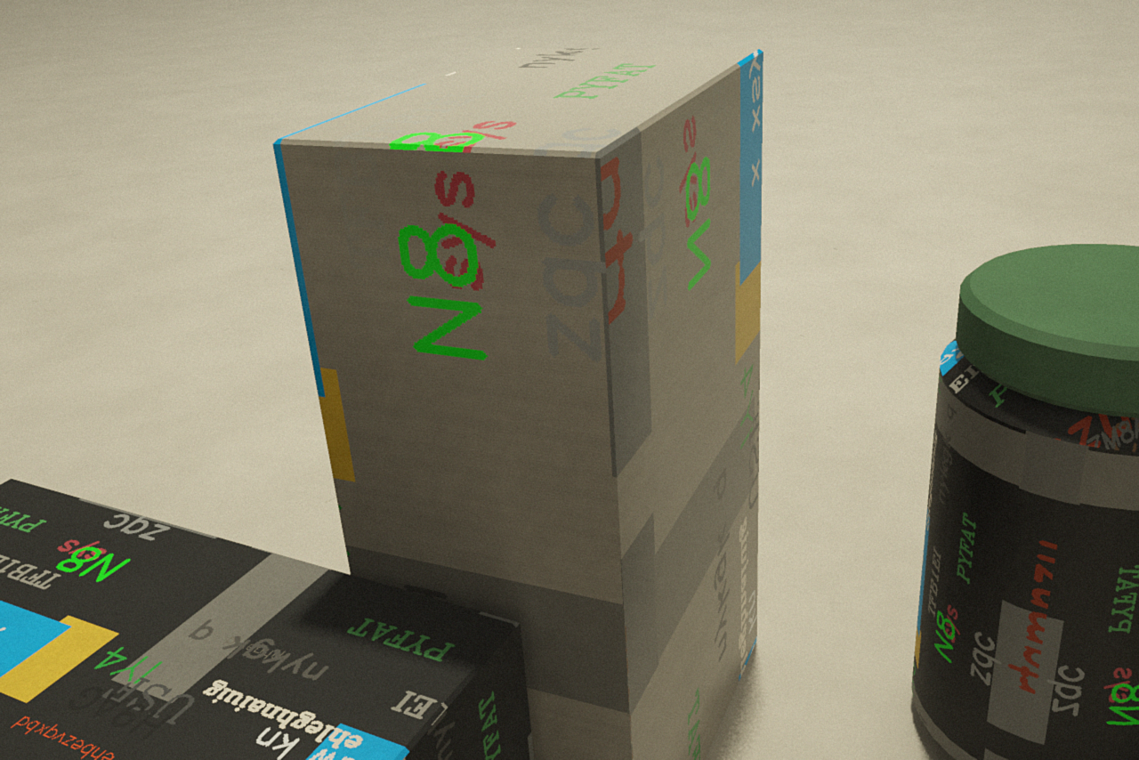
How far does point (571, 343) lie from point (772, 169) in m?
0.643

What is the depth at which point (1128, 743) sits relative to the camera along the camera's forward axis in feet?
0.797

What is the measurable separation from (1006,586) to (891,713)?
0.229ft

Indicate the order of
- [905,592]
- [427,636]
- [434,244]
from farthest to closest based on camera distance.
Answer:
[905,592] > [427,636] > [434,244]

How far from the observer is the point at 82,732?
19.4cm

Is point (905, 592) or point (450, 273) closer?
point (450, 273)

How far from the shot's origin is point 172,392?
51.1cm

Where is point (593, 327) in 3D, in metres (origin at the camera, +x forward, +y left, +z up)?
(0.184, -0.004, 0.009)

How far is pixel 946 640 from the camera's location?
0.262m

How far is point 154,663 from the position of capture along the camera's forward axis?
0.689 ft

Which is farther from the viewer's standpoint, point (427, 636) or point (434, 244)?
point (427, 636)

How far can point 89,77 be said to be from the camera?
4.630 ft

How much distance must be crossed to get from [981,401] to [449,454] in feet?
0.373

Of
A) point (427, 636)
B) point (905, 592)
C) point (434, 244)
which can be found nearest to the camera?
point (434, 244)

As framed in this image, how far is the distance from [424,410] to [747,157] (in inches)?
3.84

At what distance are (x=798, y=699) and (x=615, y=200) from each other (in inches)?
6.99

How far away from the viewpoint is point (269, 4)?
2109mm

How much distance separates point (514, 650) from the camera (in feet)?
0.706

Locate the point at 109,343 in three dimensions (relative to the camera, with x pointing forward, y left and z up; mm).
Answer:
(572, 240, 19)

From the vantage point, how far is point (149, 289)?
2.115 ft

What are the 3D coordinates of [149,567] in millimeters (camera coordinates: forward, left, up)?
(240, 92, -41)

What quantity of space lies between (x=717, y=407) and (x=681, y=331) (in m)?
0.038
